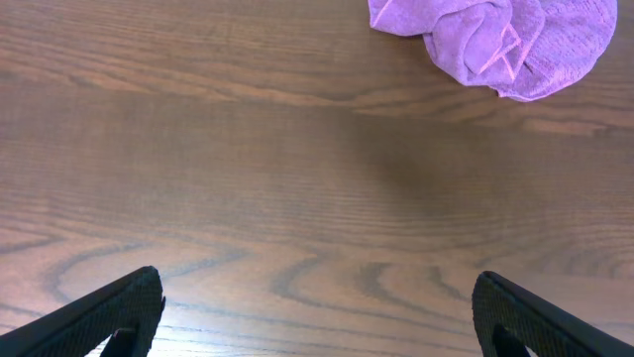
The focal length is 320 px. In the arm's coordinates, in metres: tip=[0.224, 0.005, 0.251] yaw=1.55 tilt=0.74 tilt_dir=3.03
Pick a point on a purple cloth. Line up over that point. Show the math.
Purple cloth: pixel (518, 46)
Spot straight below the gripper: (296, 284)
Gap right in the image ≈ 0.273 m
Gap up in the image ≈ 0.285 m
Image right, in the arm's axes = (cos(yaw), sin(yaw)) = (cos(1.55), sin(1.55)) = (0.021, 1.000)
Image up, in the arm's axes = (-sin(yaw), cos(yaw)) = (-1.000, 0.021)
Move = gap right × image right + gap up × image up = 0.273 × (0.021, 1.000) + 0.285 × (-1.000, 0.021) = (-0.279, 0.279) m
New position = tip + move = (0.224, 0.005) + (-0.279, 0.279) = (-0.055, 0.284) m
Distance to move = √((-0.279)² + 0.279²) = 0.395 m
Lined up before the move (within 0.02 m)? 0.395 ≥ 0.02, so no
